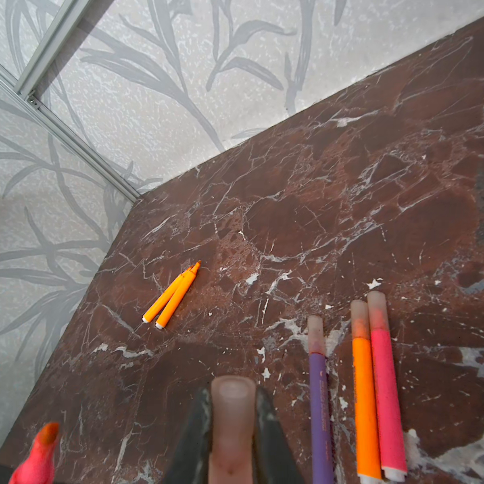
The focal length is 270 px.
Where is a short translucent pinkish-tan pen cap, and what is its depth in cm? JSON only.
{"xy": [360, 326], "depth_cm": 24.9}
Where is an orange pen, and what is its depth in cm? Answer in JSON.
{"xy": [188, 276], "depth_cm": 46.0}
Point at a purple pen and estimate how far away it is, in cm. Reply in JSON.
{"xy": [317, 361], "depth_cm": 25.5}
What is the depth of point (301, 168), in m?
0.457
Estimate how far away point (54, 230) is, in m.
0.757
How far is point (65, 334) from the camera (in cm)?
66.0
